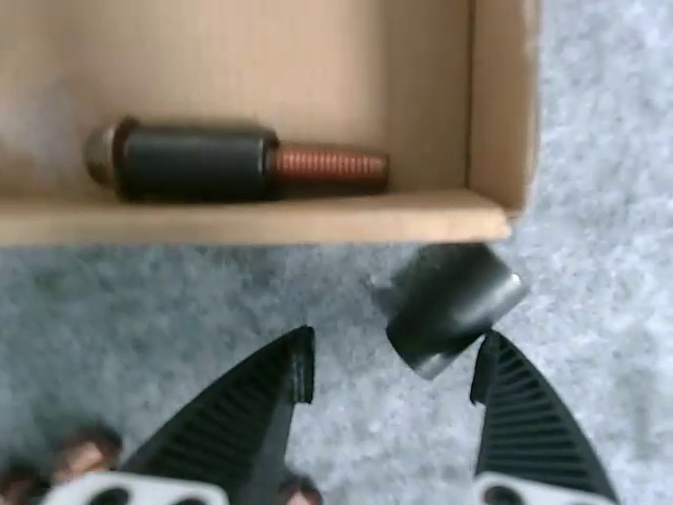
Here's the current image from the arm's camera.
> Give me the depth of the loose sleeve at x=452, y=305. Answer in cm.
12.0 cm.
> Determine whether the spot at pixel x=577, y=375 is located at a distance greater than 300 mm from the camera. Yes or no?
No.
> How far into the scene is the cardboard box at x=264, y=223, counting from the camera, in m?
0.082 m.
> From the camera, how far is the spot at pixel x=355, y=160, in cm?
11.6 cm.
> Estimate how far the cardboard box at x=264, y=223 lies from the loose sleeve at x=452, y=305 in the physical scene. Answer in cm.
5.9 cm.
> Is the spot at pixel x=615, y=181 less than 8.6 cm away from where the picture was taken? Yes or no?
No.
